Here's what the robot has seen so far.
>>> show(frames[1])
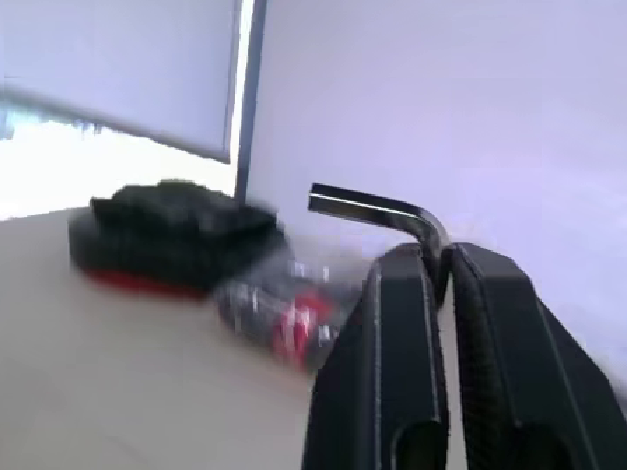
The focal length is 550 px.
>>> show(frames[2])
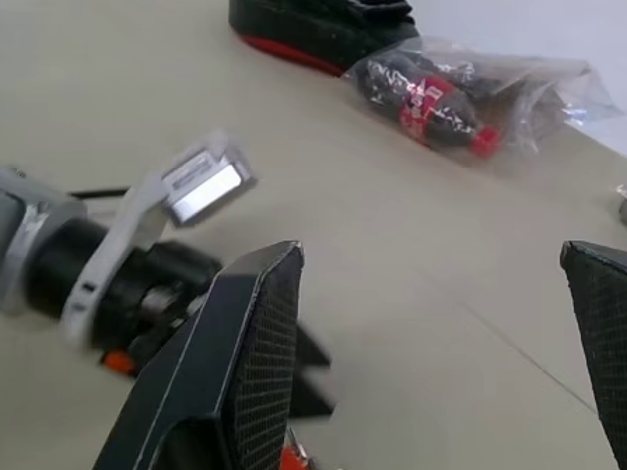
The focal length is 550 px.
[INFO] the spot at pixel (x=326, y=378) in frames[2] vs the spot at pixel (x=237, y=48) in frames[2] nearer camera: spot at pixel (x=326, y=378) in frames[2]
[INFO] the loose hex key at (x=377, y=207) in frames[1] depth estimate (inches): 4.1
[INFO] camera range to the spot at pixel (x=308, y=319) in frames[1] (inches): 18.1
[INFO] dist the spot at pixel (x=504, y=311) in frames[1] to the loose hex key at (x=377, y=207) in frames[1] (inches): 1.6
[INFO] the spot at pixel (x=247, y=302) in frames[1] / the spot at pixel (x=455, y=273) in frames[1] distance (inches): 16.0
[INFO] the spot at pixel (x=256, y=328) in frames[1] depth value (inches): 18.8
